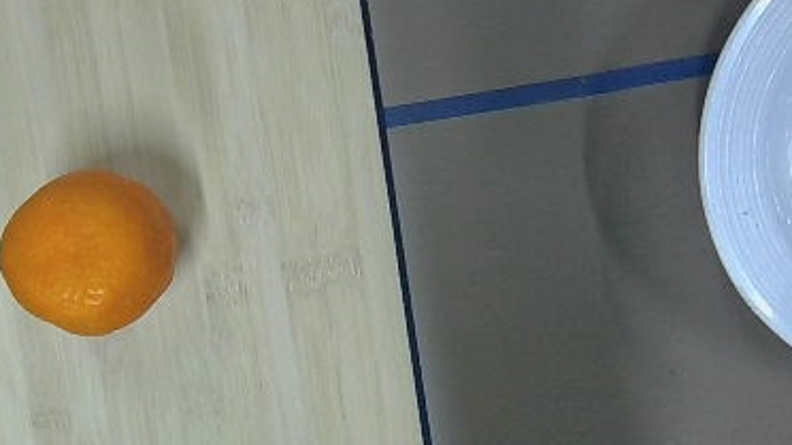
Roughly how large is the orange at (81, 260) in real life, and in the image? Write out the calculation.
Physical size: about 7.1 cm
Opposite edges: (31, 311), (150, 192)
Size in the image = sqrt((150 - 31)^2 + (311 - 192)^2) = 168 px
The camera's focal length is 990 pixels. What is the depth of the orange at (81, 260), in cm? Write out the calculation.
Distance = focal length * physical size / size in the image = 990 * 7.1 / 168 = 41.8 cm
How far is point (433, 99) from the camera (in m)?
0.479
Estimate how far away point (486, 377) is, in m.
0.493
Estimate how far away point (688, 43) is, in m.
0.474
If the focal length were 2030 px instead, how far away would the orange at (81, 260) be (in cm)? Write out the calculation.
Distance = focal length * physical size / size in the image = 2030 * 7.1 / 168 = 85.8 cm
